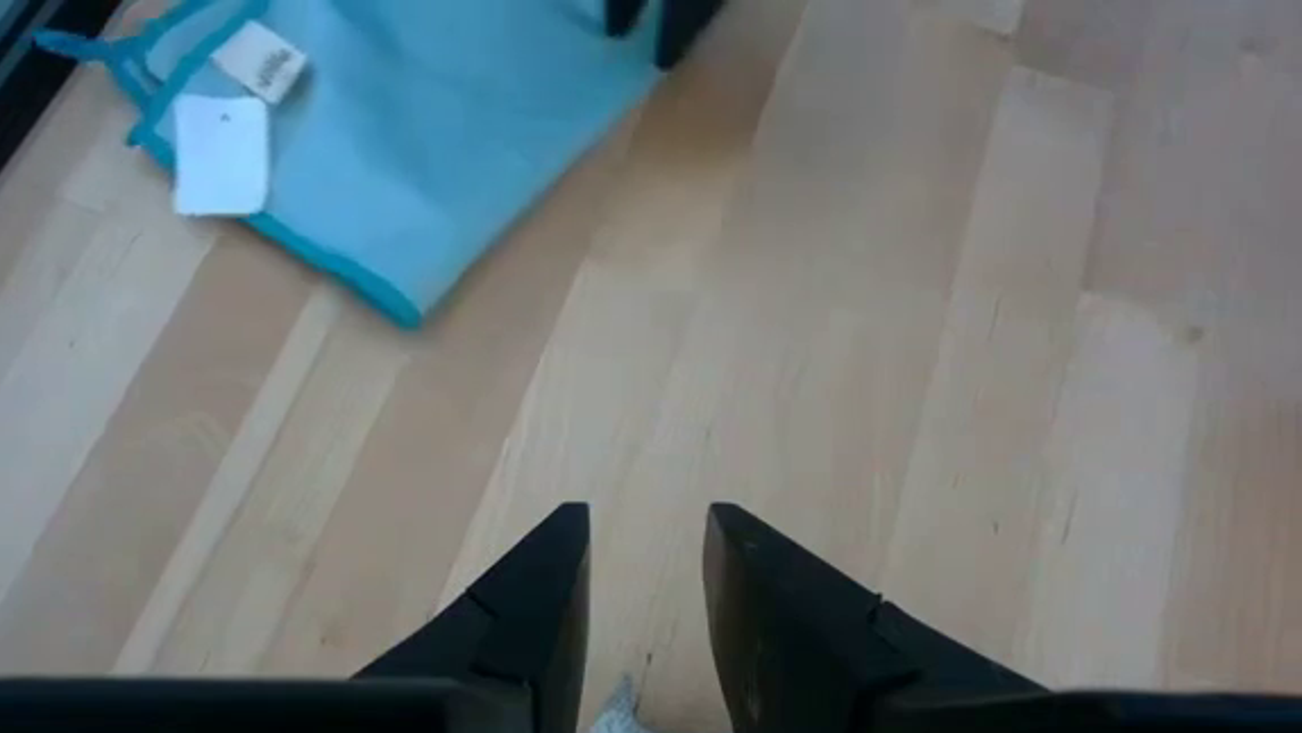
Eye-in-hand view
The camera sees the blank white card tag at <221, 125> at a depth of 30.4 cm.
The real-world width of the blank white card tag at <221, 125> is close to 3.6 cm.
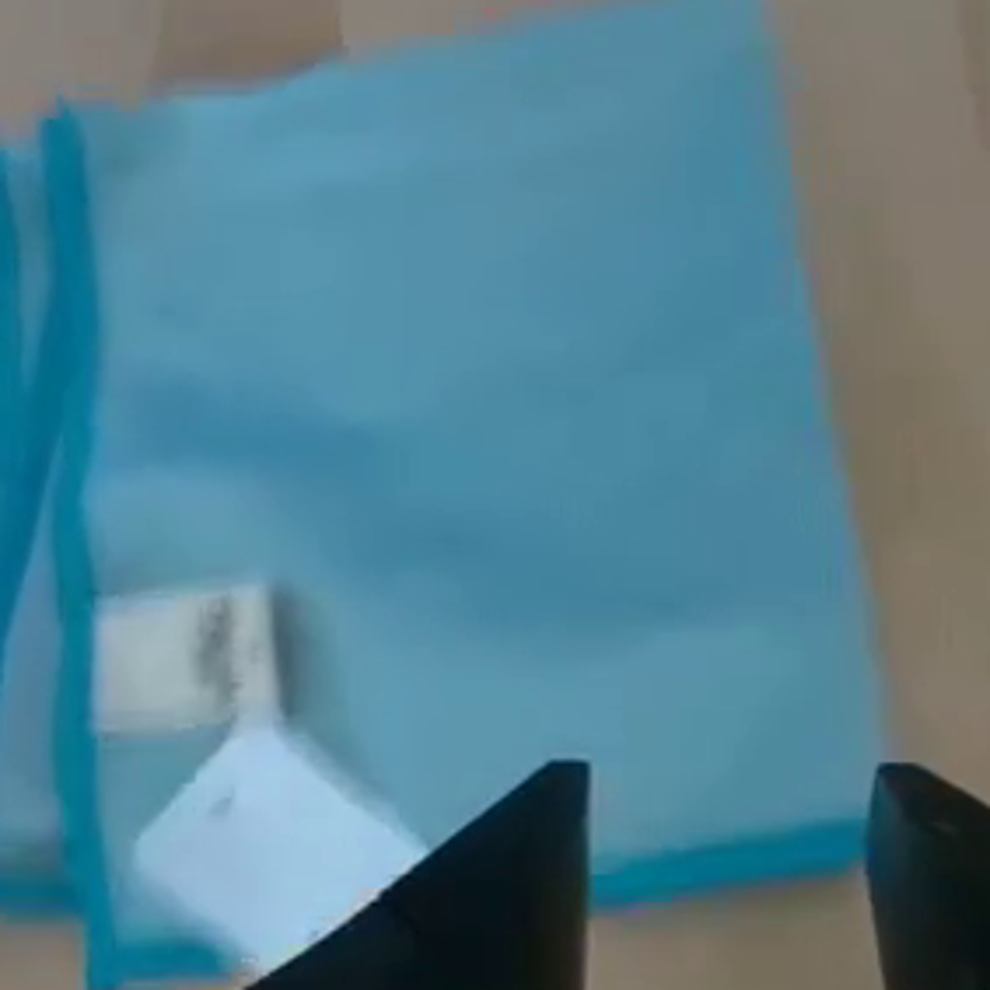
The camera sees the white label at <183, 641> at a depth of 22.9 cm.
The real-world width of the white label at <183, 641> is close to 3.7 cm.
